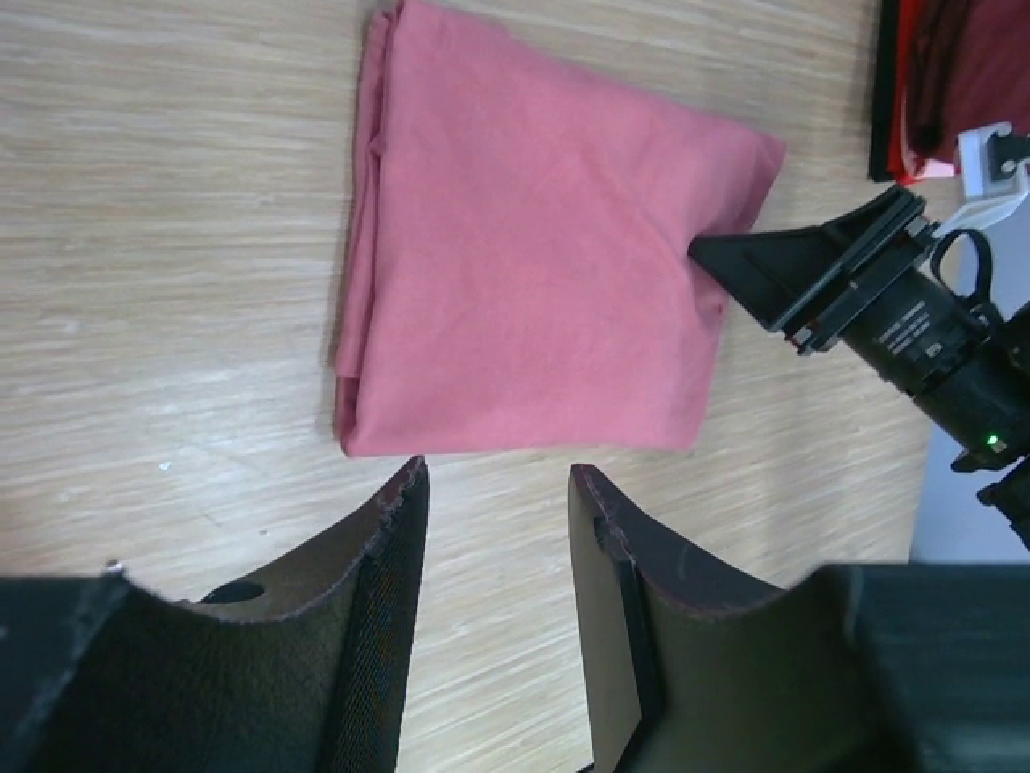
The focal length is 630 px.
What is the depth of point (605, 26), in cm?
36.5
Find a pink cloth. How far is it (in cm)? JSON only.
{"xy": [527, 306], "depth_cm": 34.5}
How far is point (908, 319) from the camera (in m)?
0.34
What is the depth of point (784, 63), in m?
0.45
